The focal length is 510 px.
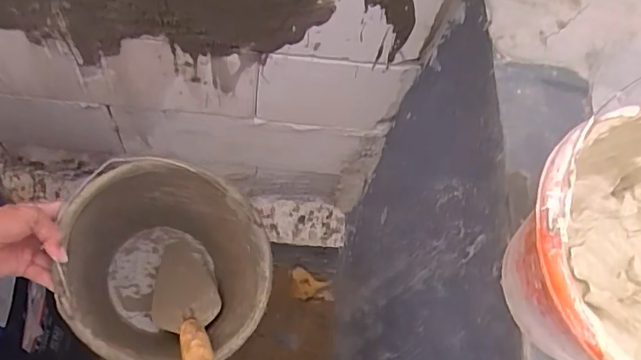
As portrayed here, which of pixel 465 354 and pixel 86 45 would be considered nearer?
pixel 465 354

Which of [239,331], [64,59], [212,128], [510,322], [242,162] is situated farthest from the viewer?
[242,162]

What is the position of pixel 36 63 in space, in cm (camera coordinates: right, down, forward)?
(-49.9, -20.5, 87.6)

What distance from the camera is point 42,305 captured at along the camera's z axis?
0.842 meters

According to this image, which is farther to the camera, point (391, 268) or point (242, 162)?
point (242, 162)

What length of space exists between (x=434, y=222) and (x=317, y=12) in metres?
0.357

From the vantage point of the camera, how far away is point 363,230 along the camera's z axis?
1162 mm

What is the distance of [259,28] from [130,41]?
216 mm

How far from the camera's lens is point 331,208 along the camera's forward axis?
133.2 centimetres

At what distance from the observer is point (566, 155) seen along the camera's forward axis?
1.312ft

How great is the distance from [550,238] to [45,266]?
51.5cm

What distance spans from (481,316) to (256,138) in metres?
0.633

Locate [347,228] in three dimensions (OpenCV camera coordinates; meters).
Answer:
(0.067, 0.122, 1.289)

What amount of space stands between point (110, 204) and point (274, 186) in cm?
64.2

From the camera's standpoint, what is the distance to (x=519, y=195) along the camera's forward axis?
1.834 ft

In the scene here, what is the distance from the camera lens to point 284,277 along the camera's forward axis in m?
1.469

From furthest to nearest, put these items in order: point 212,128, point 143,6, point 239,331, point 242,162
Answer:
point 242,162 → point 212,128 → point 143,6 → point 239,331

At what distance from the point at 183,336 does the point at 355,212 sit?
717 millimetres

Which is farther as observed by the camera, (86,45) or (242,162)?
(242,162)

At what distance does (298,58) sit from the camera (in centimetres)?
86.3

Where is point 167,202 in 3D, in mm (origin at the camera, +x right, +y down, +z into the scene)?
(-213, 31, 699)

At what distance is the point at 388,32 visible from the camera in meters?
0.795

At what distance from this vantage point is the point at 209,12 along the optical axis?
766 millimetres
